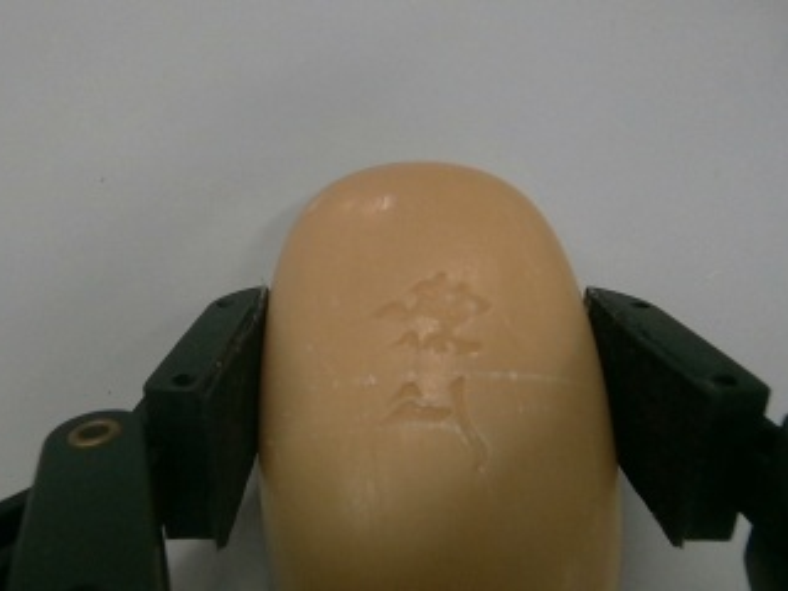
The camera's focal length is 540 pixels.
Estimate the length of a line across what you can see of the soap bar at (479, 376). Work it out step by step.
Real size: about 5.2 cm
Opposite edges: (262, 376), (599, 376)
Apparent size = 599 - 262 = 337 px
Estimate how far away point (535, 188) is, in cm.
12.6
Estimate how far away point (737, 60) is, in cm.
14.3
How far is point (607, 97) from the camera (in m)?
0.14
